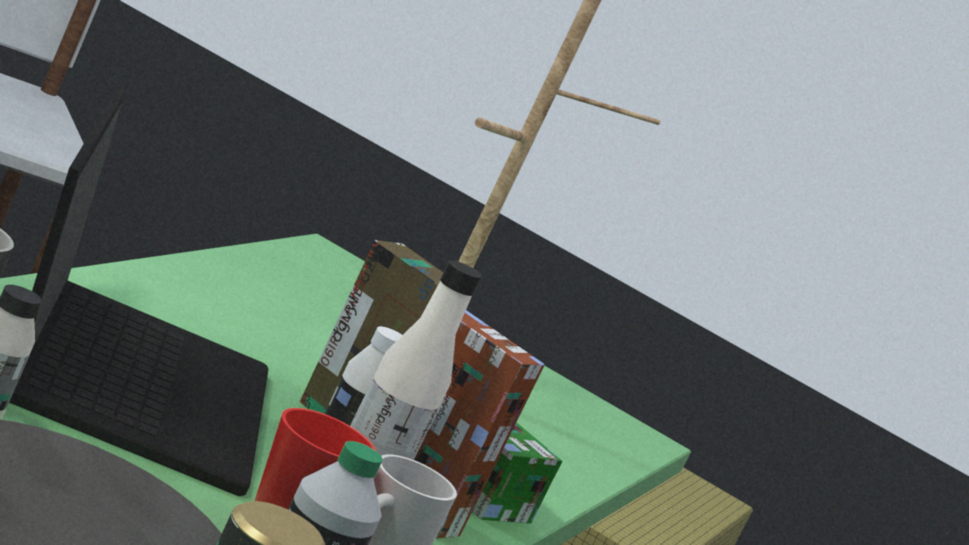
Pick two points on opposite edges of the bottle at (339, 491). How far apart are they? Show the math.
Physical size ≈ 5.9 cm
Edge pixels: (308, 476), (380, 512)
Apparent size = √((380 - 308)² + (512 - 476)²) = 80 px
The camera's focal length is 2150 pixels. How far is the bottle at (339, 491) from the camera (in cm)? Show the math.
Distance from the camera = focal length · physical size / apparent size = 2150 · 5.9 / 80 = 158.6 cm
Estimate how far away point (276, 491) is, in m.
1.64
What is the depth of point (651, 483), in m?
2.31
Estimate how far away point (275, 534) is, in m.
1.37
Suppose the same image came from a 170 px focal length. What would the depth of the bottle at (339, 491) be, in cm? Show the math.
Distance from the camera = focal length · physical size / apparent size = 170 · 5.9 / 80 = 12.5 cm
